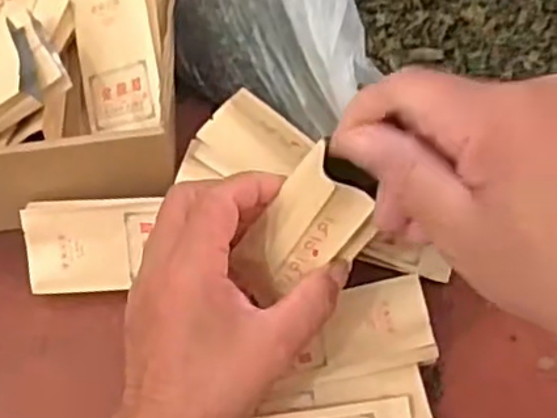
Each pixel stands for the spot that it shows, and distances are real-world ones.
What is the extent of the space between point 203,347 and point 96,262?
0.125m

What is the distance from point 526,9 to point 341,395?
22.3 cm

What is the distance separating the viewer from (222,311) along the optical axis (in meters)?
0.345

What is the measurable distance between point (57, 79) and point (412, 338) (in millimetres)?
236

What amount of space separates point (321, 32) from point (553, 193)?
0.178 metres

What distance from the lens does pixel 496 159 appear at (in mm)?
264

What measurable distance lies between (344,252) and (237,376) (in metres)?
0.081

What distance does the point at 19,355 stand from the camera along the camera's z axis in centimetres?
43.7

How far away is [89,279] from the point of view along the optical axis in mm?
440

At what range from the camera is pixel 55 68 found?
0.424m

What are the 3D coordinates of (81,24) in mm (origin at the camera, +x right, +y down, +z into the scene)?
(-117, -108, 465)

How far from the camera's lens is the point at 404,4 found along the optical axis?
425 millimetres

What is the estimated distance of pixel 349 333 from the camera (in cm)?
42.7

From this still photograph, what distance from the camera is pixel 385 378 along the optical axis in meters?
0.421

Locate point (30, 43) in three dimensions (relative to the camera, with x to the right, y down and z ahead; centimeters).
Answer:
(-13.4, -8.9, 42.2)

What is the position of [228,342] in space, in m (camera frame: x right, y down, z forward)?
(-0.023, 0.060, 0.344)

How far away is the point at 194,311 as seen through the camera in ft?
1.126
